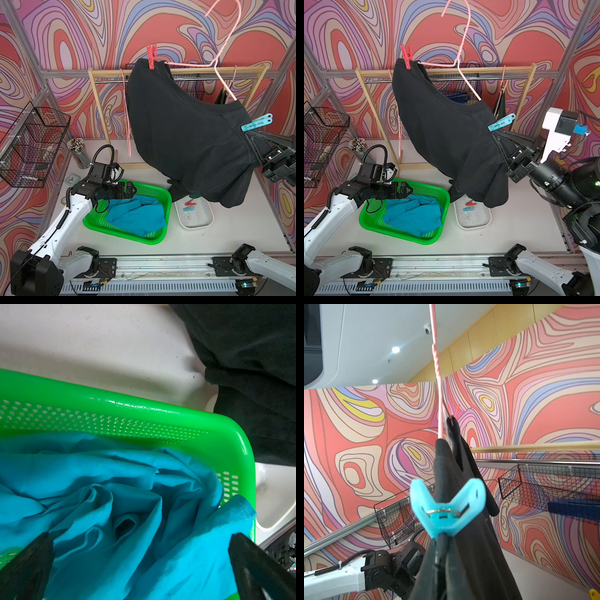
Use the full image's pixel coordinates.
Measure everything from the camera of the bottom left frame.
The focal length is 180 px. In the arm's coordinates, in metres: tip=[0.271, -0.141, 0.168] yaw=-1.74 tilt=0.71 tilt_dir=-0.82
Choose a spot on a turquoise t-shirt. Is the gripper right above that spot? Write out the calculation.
Turquoise t-shirt: at (75, 491)
Spot straight below the gripper: (103, 509)
Offset right in the picture ≈ -0.019 m
Offset up in the picture ≈ 0.011 m
Picture right, in the arm's axes = (cos(yaw), sin(yaw)) = (cos(-1.74), sin(-1.74)) = (-0.168, -0.986)
Picture up, in the arm's axes = (-sin(yaw), cos(yaw)) = (0.986, -0.168)
Move = offset right × picture right + offset up × picture up = -0.019 × (-0.168, -0.986) + 0.011 × (0.986, -0.168) = (0.014, 0.017) m
Target = tip + move = (0.271, -0.141) + (0.014, 0.017) = (0.285, -0.124) m
Distance to move = √(0.014² + 0.017²) = 0.022 m
Lined up (within 0.02 m)? 0.022 ≥ 0.02, so no
